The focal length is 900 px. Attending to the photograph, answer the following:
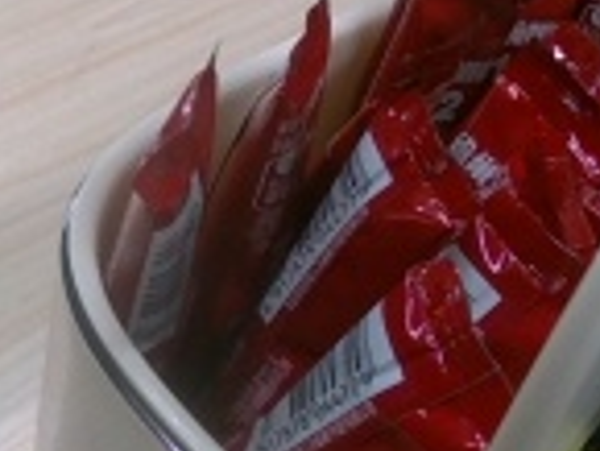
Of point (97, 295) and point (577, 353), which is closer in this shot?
point (577, 353)

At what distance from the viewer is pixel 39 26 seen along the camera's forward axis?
37.1 centimetres

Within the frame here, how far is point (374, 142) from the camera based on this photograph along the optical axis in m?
0.134

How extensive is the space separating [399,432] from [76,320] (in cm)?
4.3

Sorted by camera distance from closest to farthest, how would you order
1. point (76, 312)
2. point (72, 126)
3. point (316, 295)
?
1. point (76, 312)
2. point (316, 295)
3. point (72, 126)

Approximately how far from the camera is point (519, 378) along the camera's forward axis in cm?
12.5

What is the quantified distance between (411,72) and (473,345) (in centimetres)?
7.4

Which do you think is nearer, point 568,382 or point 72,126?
point 568,382

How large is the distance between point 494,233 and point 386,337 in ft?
0.078

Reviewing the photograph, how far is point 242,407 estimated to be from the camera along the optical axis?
0.152m

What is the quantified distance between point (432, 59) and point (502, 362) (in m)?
0.068

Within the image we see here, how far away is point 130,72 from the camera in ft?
1.215

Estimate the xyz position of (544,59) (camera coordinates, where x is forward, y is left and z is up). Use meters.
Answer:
(0.166, -0.043, 0.029)

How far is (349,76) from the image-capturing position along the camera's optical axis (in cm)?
17.6

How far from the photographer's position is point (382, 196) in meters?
0.129

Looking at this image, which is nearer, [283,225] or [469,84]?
[283,225]

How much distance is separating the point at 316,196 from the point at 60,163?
196 mm

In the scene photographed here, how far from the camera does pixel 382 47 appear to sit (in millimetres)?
175

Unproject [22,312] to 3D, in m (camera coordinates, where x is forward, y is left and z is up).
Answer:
(0.272, 0.087, -0.027)

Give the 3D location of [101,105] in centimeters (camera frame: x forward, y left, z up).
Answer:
(35.0, 7.8, 4.7)

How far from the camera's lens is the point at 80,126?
338 mm

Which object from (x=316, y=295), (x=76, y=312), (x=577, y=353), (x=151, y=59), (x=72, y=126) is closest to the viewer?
(x=577, y=353)

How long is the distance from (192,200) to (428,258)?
0.111ft
